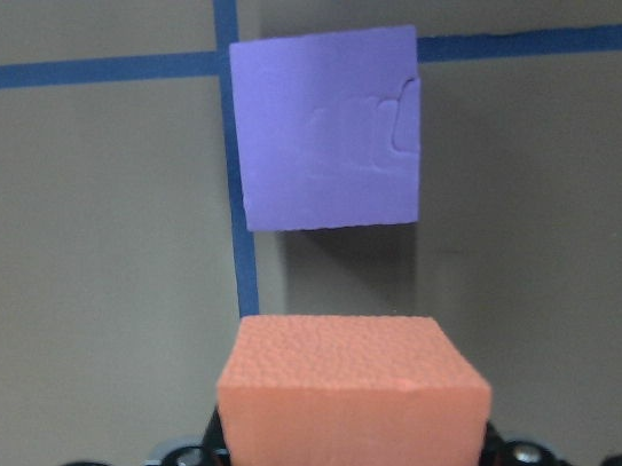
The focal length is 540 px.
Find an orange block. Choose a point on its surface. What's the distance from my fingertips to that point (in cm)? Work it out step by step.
Where the fingertips would meet: at (343, 403), depth ≈ 15.9 cm
Orange block: at (355, 417), depth ≈ 11.7 cm
Forward = object depth − fingertip depth = 11.7 − 15.9 = -4.2 cm
Right of the fingertips ≈ 0.0 cm
Down from the fingertips ≈ -0.7 cm
Straight-line distance = √(forward² + right² + down²) = √((-4.2)² + 0.0² + (-0.7)²) = 4.3 cm
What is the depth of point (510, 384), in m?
0.26
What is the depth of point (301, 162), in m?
0.17
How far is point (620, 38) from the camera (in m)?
0.21
